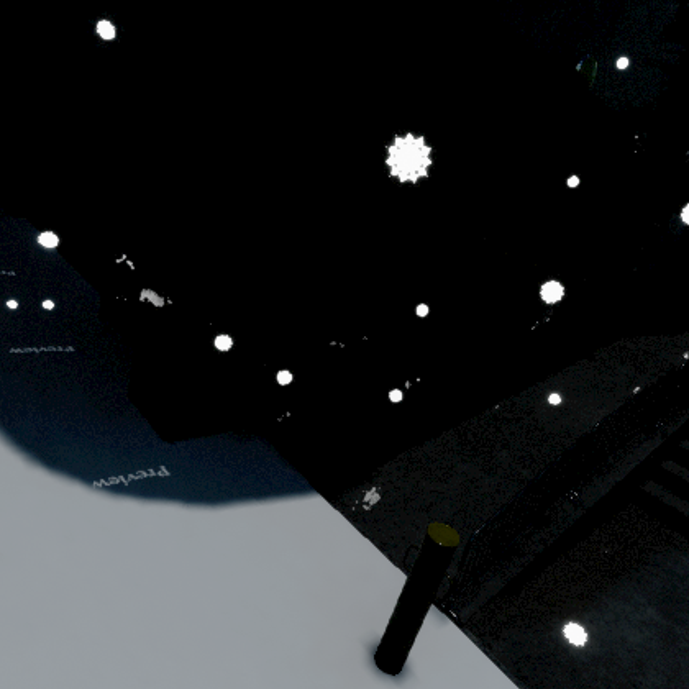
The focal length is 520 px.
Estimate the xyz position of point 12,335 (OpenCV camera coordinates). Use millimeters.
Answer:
(-3843, -74, 6491)

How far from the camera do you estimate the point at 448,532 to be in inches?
124

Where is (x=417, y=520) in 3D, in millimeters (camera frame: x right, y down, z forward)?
(734, 1749, 5025)

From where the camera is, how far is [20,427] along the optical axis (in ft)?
16.2

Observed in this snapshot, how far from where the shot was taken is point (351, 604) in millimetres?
3917

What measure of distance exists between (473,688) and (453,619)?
628 millimetres

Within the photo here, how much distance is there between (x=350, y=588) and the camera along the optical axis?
4.07 metres

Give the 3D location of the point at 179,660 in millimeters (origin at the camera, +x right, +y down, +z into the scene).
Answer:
(-1008, 1965, 3227)

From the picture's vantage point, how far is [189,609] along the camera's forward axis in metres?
3.57

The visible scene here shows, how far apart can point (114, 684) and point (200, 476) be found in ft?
6.69

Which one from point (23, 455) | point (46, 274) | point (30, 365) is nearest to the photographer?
point (23, 455)

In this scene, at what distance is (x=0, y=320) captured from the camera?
22.2ft

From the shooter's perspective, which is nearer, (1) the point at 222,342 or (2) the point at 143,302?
(1) the point at 222,342

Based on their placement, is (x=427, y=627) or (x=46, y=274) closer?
(x=427, y=627)

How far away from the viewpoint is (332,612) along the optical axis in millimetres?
3806

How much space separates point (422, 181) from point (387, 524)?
13.7 feet

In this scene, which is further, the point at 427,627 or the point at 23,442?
the point at 23,442

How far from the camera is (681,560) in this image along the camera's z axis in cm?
574

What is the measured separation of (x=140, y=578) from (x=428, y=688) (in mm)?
2144

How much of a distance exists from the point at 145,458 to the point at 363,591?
235cm

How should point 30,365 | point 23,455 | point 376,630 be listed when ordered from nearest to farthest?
1. point 376,630
2. point 23,455
3. point 30,365

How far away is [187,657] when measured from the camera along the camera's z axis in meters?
3.26

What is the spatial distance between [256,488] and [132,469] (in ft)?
3.60
